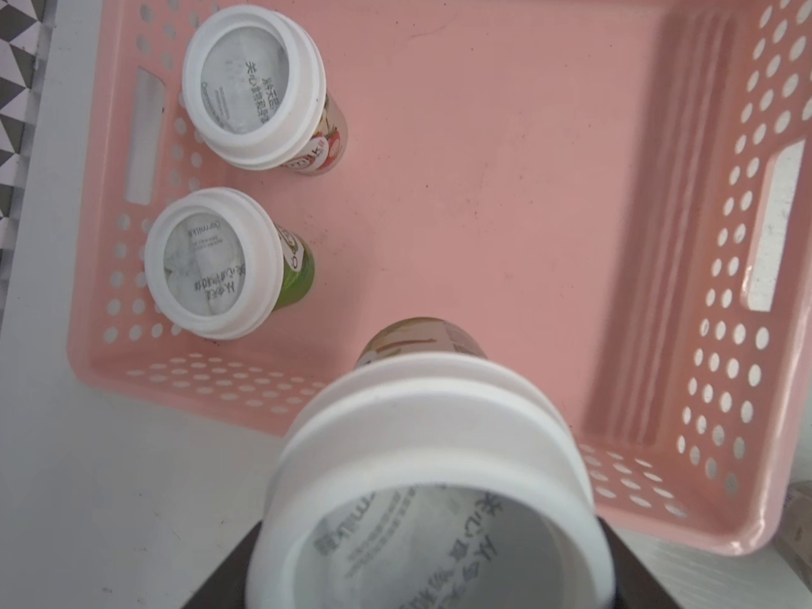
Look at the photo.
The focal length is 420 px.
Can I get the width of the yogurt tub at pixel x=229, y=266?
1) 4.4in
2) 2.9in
2
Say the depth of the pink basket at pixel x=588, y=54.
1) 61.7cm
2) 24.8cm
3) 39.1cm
2
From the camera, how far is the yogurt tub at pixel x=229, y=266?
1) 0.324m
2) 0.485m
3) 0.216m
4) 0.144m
3
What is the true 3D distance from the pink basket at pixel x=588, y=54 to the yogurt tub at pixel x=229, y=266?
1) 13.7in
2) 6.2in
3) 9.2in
3
